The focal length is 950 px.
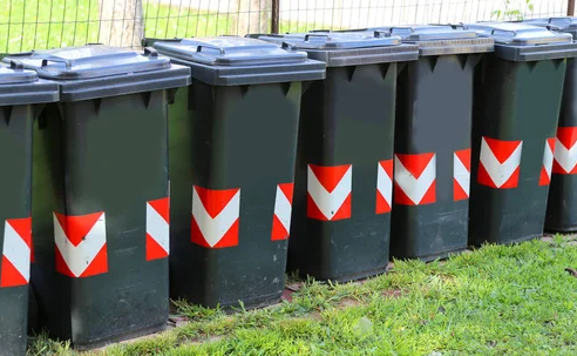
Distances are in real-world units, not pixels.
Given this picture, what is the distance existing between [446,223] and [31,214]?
2.67m

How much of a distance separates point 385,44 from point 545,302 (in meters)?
1.61

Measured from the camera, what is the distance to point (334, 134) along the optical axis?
16.5ft

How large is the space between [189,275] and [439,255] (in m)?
1.69

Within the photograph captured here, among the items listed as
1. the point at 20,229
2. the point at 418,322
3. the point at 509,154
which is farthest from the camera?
the point at 509,154

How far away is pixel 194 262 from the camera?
4.72 m

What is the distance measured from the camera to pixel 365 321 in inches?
179

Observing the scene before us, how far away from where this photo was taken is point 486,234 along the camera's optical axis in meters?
6.02

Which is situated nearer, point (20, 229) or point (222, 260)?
point (20, 229)

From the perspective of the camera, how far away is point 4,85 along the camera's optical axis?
12.4 ft

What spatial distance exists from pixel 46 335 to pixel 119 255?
0.51 m

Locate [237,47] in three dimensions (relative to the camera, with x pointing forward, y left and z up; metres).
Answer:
(4.71, 0.25, 0.64)

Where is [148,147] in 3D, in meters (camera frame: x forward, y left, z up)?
(4.26, 0.63, 0.14)

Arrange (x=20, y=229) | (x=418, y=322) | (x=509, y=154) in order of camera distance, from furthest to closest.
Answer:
(x=509, y=154) → (x=418, y=322) → (x=20, y=229)

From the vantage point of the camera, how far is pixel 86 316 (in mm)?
4199

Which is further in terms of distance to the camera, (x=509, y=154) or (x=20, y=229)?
(x=509, y=154)

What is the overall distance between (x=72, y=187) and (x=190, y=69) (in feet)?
2.63

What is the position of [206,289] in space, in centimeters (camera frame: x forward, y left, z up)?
(468, 40, -55)

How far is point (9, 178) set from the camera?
12.6ft

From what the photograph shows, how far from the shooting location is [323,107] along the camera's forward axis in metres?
5.02

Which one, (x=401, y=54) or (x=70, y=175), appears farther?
(x=401, y=54)

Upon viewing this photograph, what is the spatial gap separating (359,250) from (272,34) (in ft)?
4.66

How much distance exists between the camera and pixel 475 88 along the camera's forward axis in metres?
5.94
